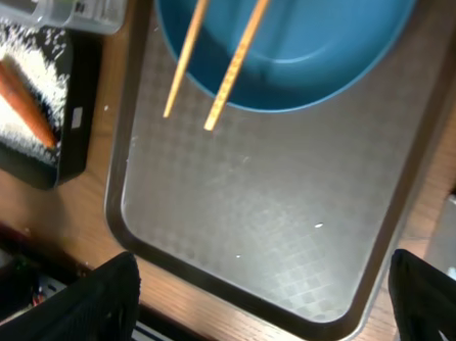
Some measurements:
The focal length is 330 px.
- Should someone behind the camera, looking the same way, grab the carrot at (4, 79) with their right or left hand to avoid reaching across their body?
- left
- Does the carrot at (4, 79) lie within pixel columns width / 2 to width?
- no
